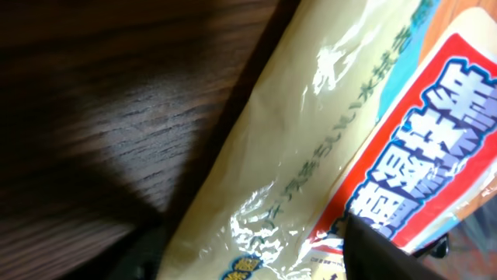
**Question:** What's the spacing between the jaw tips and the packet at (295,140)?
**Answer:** ~4.1 cm.

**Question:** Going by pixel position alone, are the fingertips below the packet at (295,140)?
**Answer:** Yes.

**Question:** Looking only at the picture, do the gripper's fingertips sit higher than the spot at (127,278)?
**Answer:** Yes.

